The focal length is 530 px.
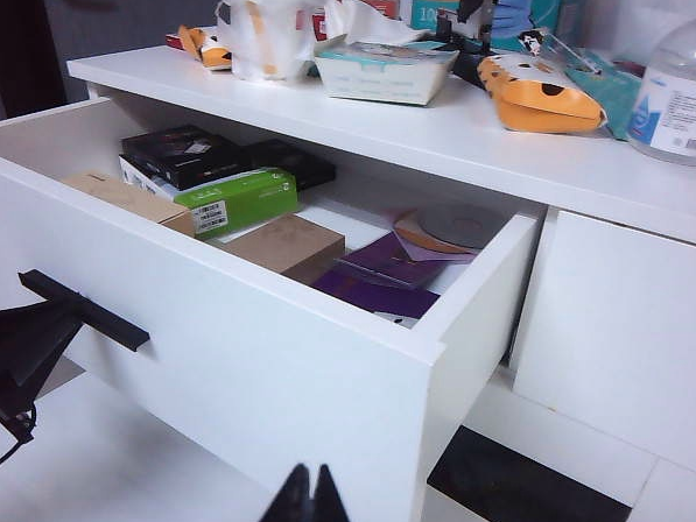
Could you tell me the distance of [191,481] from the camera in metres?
0.54

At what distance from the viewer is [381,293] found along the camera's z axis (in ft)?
1.66

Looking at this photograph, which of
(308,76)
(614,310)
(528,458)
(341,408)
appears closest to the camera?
(341,408)

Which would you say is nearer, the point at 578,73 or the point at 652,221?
the point at 652,221

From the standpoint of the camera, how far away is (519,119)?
0.46 metres

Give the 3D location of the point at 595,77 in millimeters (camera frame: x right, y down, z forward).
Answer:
(275, -205, 590)

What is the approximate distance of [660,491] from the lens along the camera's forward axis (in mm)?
443

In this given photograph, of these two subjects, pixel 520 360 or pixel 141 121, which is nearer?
pixel 520 360

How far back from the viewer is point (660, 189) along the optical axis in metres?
0.38

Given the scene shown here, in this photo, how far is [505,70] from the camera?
48.1 cm

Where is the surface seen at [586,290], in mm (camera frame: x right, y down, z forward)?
(182, 23, 402)

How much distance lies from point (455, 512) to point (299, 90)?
0.46 m

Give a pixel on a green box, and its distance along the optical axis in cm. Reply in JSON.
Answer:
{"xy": [241, 200], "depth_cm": 59.0}

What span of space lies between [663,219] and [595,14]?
2.020 ft

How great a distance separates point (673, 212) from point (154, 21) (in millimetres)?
1284

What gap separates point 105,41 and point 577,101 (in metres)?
1.26

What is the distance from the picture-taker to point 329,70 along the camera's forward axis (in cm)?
53.0

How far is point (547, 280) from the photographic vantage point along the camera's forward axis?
0.42m

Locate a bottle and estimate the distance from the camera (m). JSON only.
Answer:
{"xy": [683, 92], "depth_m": 0.392}
